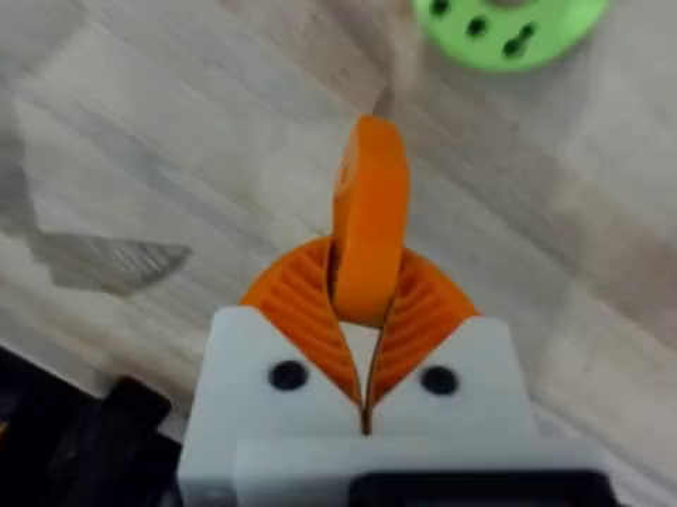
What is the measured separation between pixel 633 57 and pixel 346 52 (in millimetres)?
141

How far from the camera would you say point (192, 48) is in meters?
0.27

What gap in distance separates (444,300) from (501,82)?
0.14 metres

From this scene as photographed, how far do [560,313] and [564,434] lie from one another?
109 mm

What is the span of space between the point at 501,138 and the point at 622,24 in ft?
0.25

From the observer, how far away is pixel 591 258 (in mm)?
303

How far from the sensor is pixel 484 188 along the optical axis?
0.948ft

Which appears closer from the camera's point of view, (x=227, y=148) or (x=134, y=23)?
(x=134, y=23)

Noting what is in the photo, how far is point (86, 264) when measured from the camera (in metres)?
0.35

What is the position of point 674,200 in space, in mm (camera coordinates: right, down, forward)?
(187, -29, 279)

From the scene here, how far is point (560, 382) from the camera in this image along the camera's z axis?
1.156 ft

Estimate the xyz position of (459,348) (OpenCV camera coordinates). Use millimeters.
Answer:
(36, 28, 153)

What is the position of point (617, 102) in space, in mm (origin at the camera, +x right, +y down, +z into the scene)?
(142, -77, 256)

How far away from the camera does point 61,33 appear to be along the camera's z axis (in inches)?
10.77

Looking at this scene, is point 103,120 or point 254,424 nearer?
point 254,424

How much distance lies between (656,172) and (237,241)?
0.24 meters

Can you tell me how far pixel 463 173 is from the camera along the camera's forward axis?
0.29 metres

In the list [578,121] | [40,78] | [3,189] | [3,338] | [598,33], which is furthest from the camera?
[3,338]

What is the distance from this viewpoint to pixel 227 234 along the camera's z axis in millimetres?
326

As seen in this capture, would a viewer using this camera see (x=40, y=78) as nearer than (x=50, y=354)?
Yes

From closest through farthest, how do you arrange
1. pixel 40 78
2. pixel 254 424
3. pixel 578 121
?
pixel 254 424
pixel 578 121
pixel 40 78

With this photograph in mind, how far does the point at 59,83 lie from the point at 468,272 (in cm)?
25.9

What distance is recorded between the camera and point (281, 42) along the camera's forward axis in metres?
0.26
